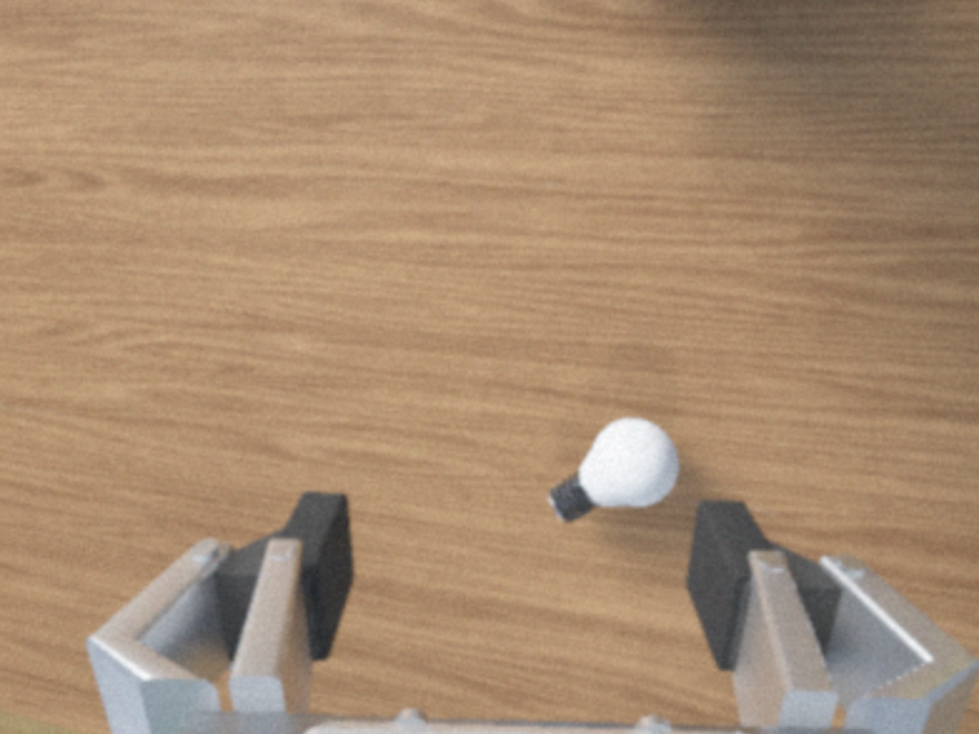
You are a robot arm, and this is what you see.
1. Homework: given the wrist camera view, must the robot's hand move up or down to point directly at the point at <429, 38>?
up
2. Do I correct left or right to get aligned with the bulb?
right
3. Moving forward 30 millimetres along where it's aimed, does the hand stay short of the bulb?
yep
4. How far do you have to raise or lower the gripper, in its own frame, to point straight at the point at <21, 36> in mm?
121 millimetres up
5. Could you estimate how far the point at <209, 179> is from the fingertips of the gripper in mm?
174 millimetres
